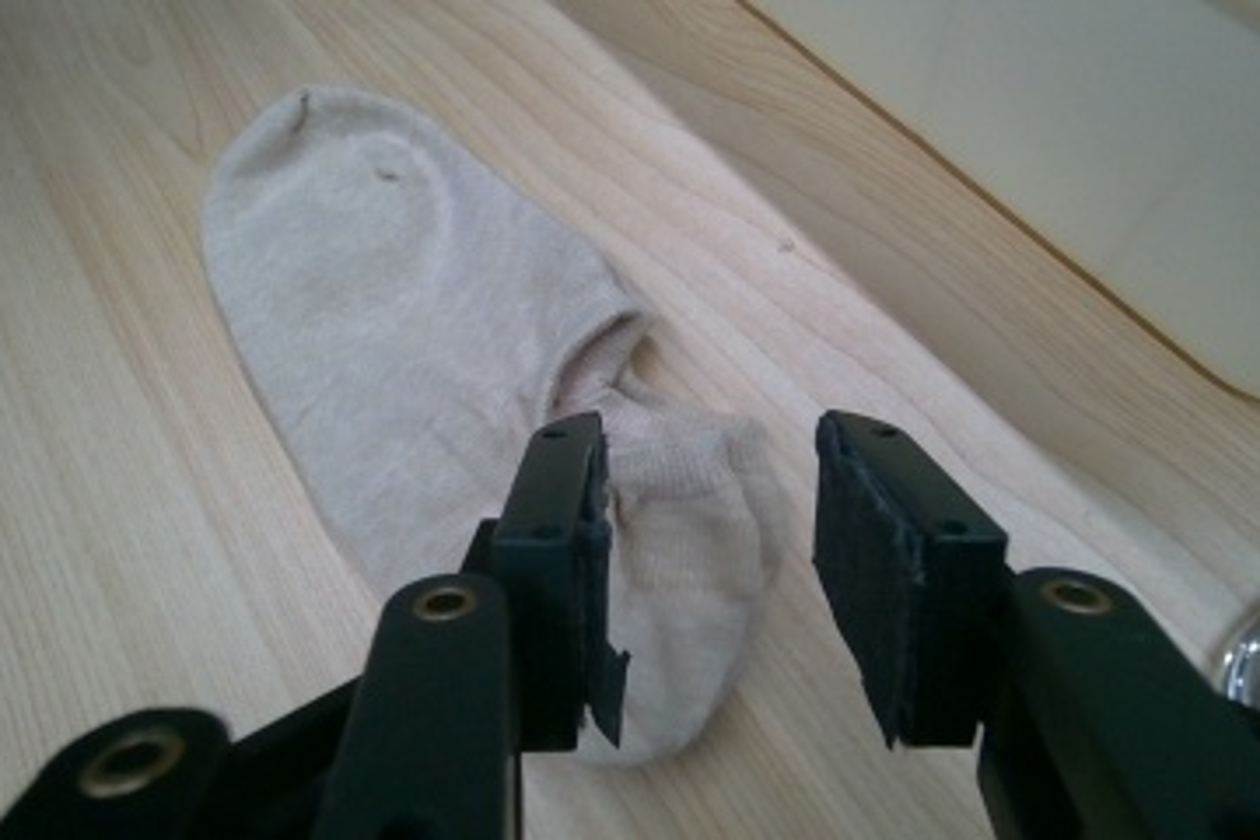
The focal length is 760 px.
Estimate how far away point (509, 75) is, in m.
0.221
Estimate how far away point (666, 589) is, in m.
0.159
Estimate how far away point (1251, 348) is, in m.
0.152
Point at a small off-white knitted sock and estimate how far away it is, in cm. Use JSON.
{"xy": [439, 323], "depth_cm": 18.9}
